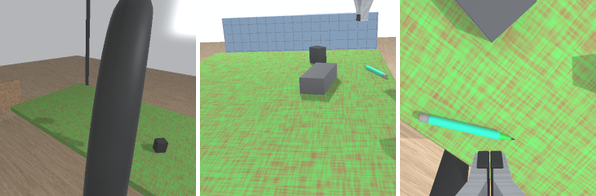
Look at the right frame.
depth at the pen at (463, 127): 25 centimetres
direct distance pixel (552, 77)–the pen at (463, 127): 11 centimetres
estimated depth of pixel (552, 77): 25 centimetres
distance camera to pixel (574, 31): 24 centimetres
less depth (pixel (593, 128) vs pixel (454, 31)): Pixel (454, 31)
